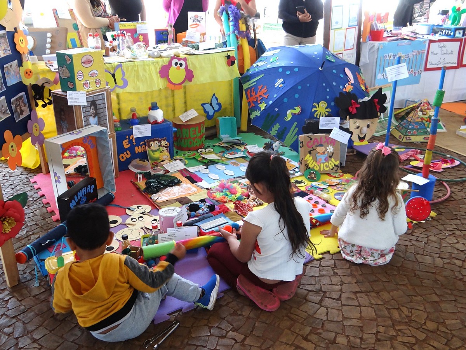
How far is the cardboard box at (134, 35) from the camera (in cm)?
443.8
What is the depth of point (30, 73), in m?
2.781
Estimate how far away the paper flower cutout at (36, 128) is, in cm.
292.4
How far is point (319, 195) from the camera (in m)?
3.516
